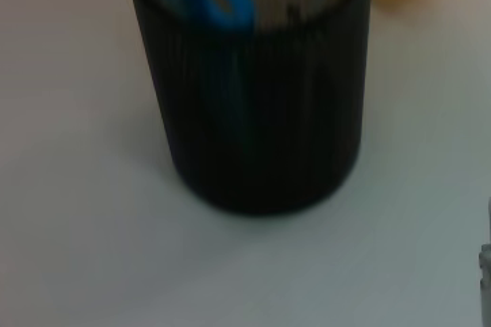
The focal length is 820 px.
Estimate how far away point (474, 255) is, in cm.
31.6
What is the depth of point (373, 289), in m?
0.31
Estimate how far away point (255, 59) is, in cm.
25.0
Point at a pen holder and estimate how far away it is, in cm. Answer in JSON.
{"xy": [262, 103], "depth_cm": 27.1}
